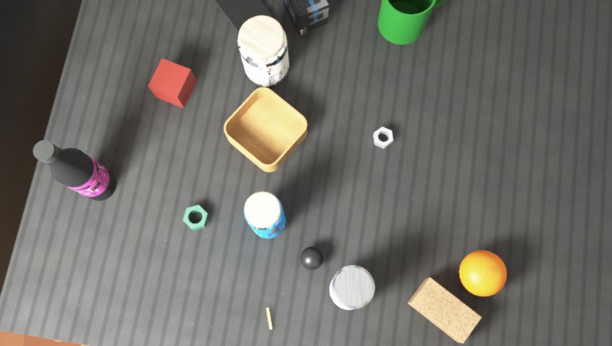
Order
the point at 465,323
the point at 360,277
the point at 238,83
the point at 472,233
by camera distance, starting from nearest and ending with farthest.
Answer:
the point at 360,277
the point at 465,323
the point at 472,233
the point at 238,83

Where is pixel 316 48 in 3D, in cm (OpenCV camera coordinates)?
(2.0, -23.8, 112.4)

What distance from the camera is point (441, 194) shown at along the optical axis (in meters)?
1.05

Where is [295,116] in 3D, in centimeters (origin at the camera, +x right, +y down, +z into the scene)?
(-1.9, -10.4, 107.6)

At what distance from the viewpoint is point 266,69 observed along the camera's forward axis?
1.03 meters

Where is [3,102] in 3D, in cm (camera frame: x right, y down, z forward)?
(-54.1, -12.6, 105.1)

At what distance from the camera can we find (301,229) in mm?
1043

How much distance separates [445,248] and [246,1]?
598 millimetres

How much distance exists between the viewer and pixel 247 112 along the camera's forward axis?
1092mm

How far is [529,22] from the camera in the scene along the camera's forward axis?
1131mm

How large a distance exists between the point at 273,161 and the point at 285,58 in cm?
18.7

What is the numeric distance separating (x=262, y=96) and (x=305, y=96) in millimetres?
81

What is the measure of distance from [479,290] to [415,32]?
47.4 cm

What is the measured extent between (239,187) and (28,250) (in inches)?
15.25

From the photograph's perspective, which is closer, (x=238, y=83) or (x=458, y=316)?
(x=458, y=316)

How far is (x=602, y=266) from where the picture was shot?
1021 millimetres

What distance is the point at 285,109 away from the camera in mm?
1091

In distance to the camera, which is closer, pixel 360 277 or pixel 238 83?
pixel 360 277

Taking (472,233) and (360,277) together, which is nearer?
(360,277)

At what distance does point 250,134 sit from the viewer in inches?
42.62

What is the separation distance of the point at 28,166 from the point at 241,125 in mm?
447

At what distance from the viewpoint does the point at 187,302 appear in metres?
1.02

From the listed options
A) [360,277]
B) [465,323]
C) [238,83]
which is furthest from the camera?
[238,83]
